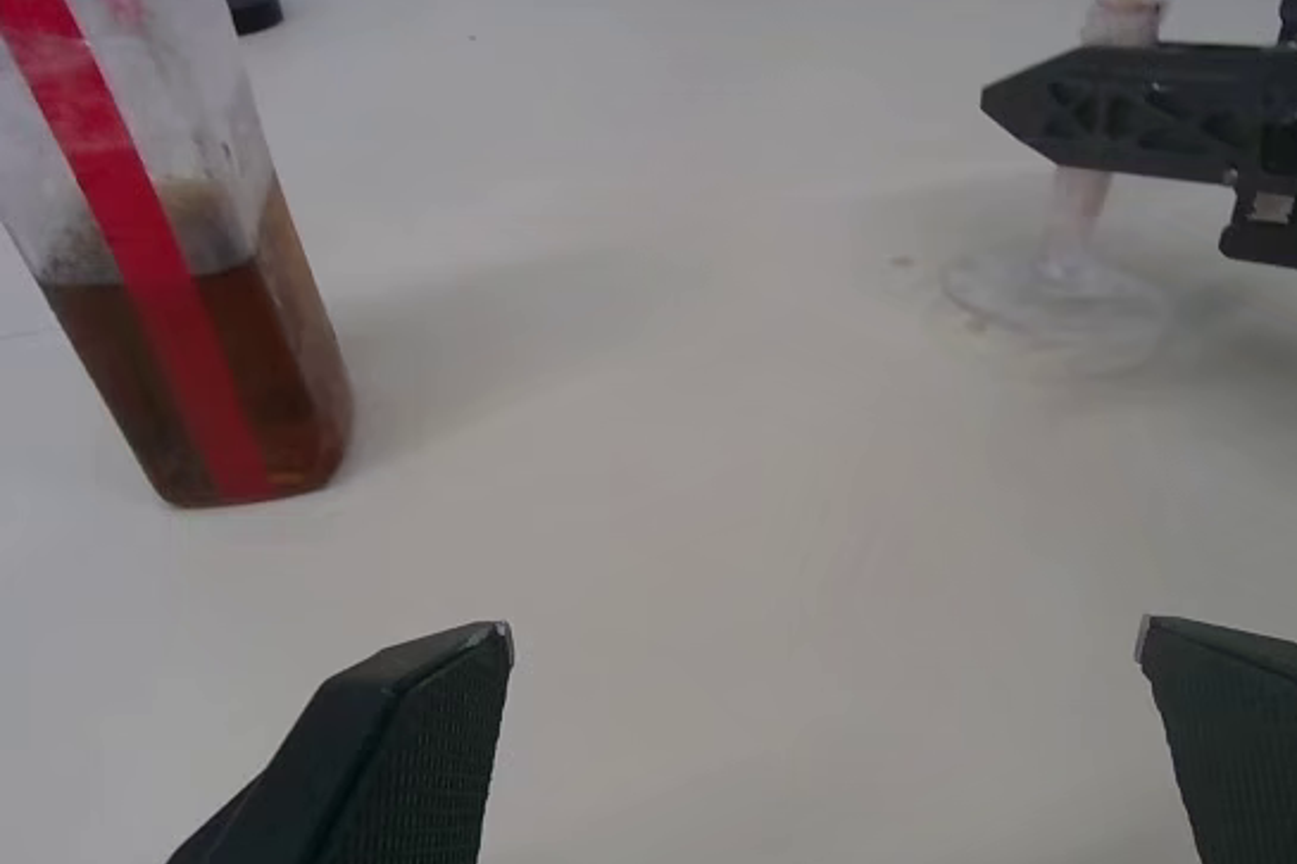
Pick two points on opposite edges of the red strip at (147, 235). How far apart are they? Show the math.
Physical span ≈ 1.2 cm
Endpoints: (112, 252), (171, 225)
Apparent span = √((171 - 112)² + (252 - 225)²) = 65 px
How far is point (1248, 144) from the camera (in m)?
0.20
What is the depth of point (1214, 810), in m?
0.09
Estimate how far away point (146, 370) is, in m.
0.19
